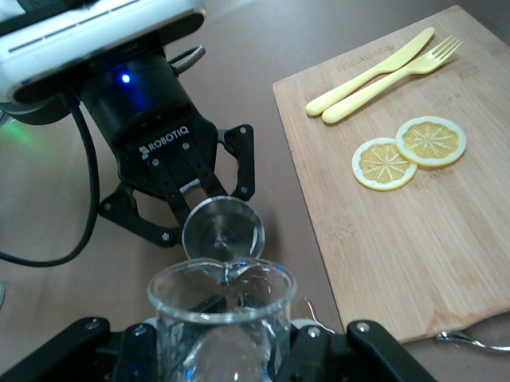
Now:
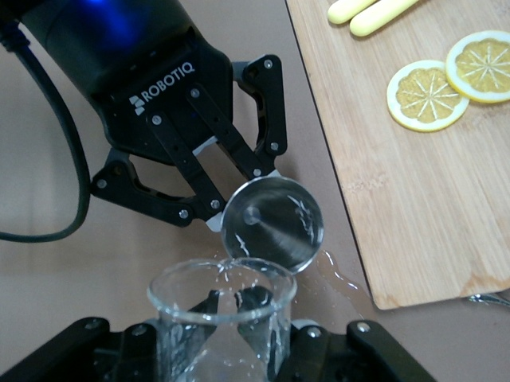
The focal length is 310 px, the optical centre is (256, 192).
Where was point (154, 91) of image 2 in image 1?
[157, 144]
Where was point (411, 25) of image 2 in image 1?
[369, 114]
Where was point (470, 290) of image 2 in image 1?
[435, 327]
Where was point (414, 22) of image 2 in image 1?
[371, 113]
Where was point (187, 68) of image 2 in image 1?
[183, 130]
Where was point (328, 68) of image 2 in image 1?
[306, 146]
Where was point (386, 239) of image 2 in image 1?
[355, 281]
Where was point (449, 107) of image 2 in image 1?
[402, 170]
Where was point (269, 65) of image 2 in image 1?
[244, 131]
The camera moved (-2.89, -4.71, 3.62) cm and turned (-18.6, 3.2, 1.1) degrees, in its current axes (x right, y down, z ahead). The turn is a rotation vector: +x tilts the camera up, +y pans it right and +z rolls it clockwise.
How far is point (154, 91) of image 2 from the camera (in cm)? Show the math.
Match in image 1: (157, 144)
Lens distortion: small
Without the rotation = (157, 144) rotated by (18.6, -3.2, -1.1) degrees = (123, 31)
Parallax in y = 31 - 91 = -60 px
Pixels from centre = 31 - 192 = -161 px
Depth = (focal length * move down - pixels from centre * move ahead) / parallax = (310 * (-4.71) - (-161) * 3.62) / (-60) = (-1460.1 - (-582.82)) / (-60) = -877.28 / (-60) = 14.6 cm
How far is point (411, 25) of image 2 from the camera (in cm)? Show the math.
Match in image 1: (369, 114)
Lens distortion: small
Without the rotation = (369, 114) rotated by (18.6, -3.2, -1.1) degrees = (362, -7)
Parallax in x = 362 - 411 = -49 px
Pixels from centre = 362 - 256 = 106 px
Depth = (focal length * move right - pixels from centre * move ahead) / parallax = (310 * (-2.89) - 106 * 3.62) / (-49) = (-895.9 - 383.72) / (-49) = -1279.62 / (-49) = 26.1 cm
